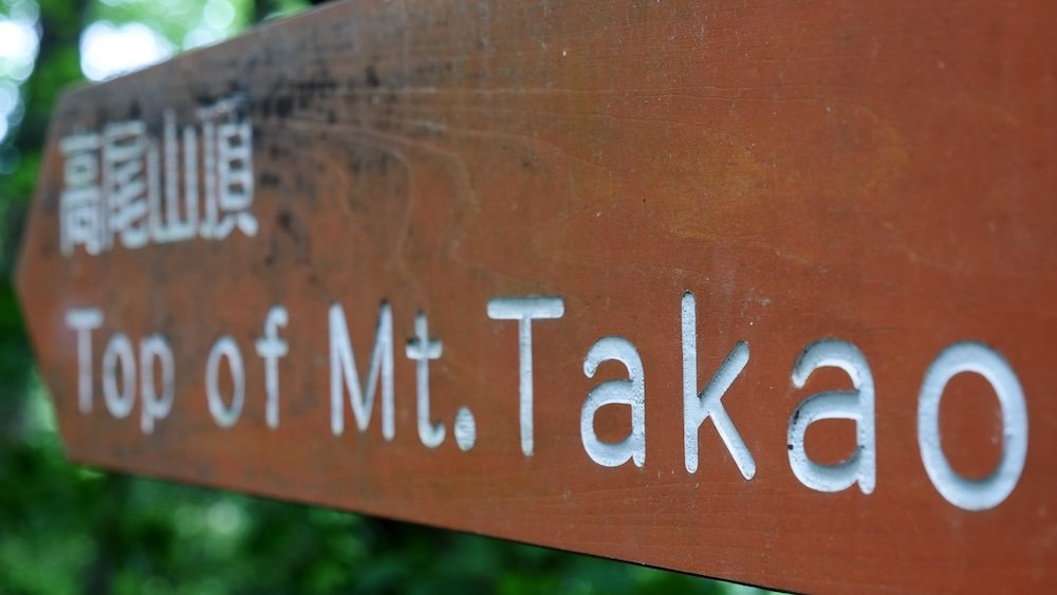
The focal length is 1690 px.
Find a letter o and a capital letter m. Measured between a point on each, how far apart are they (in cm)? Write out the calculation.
Letter o: pixel (1011, 426), depth ≈ 44.6 cm
Capital letter m: pixel (352, 374), depth ≈ 63.8 cm
Difference across the image ≈ 19.4 cm
Depth difference = 63.8 − 44.6 = 19.2 cm
Total distance = √(difference across the image² + depth difference²) = √(19.4² + 19.2²) = 27.3 cm
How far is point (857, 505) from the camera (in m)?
0.479
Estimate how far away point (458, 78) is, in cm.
60.2
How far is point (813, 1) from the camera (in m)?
0.492
